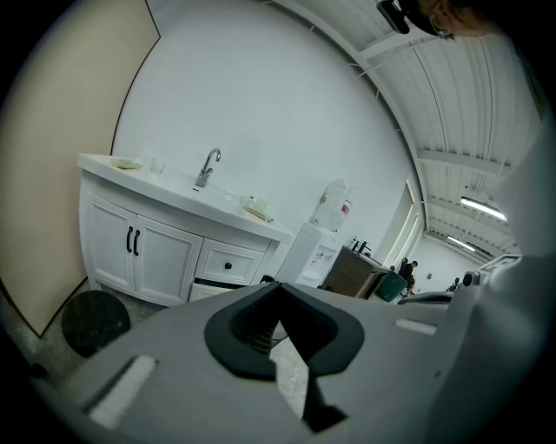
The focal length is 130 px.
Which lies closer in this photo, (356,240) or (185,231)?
(185,231)

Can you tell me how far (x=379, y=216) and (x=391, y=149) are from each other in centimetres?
107.5

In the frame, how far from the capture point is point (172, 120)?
0.58m

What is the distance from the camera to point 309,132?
3.147ft

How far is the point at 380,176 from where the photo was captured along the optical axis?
4.945 feet

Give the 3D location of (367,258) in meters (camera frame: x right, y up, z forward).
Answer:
(1.210, -0.510, 1.527)

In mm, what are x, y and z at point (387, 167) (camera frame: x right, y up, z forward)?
(1642, 802, 1539)

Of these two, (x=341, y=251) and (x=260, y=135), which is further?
(x=341, y=251)

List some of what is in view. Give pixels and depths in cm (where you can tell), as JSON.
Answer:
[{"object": "white counter", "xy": [175, 193], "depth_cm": 35.9}, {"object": "faucet", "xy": [207, 167]}]

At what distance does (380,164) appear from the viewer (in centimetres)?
144.8

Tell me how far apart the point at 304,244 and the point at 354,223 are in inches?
35.39

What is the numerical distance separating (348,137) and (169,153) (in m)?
1.57

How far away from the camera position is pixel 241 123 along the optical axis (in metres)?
0.76

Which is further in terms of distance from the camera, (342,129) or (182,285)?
(342,129)

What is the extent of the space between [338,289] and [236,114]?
83.46 inches

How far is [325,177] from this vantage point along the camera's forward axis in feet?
3.79

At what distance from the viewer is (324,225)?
1.10 meters

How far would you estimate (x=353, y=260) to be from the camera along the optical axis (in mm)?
1451
